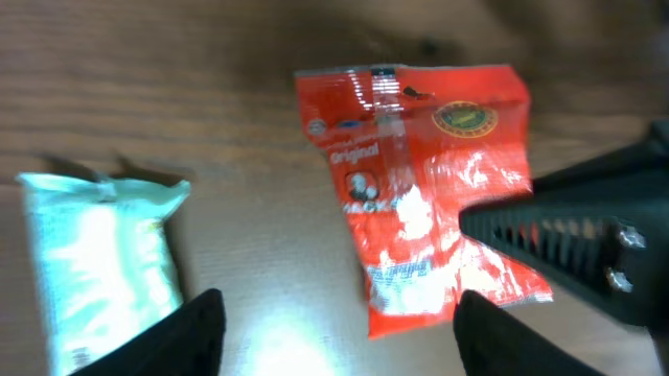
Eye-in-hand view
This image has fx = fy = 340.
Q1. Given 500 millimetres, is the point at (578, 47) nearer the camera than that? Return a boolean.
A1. True

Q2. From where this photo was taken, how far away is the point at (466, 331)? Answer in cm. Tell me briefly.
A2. The point at (466, 331) is at a depth of 8.7 centimetres.

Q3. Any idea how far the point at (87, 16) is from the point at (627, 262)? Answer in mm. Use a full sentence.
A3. Going straight from the point at (87, 16) to the point at (627, 262) covers 301 millimetres.

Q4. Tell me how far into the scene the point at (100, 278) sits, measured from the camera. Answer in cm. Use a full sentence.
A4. From the viewpoint of this photo, the point at (100, 278) is 18.2 centimetres away.

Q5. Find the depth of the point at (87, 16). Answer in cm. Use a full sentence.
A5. The estimated depth of the point at (87, 16) from the camera is 20.2 centimetres.

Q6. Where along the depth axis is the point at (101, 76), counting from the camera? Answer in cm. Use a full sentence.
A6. In camera coordinates, the point at (101, 76) has a depth of 20.4 centimetres.

